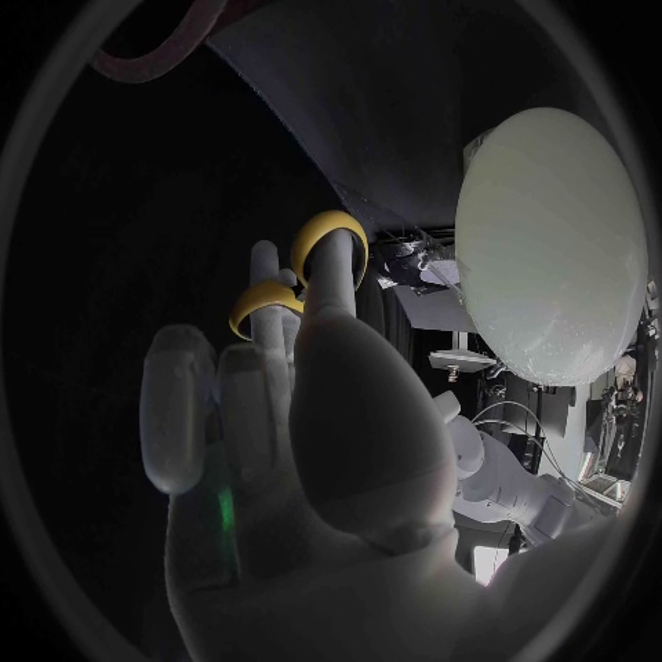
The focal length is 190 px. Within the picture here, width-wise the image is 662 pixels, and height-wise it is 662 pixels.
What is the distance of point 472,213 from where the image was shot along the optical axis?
87 mm

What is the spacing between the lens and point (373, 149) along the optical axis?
5.86 inches

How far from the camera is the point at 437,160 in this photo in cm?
13.5

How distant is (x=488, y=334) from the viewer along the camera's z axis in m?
0.106

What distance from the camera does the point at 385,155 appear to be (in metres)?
0.150

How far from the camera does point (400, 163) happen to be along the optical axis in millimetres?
153

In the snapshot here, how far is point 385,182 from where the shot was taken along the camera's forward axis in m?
0.181

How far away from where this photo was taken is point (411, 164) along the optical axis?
15.0 centimetres

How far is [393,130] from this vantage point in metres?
0.125
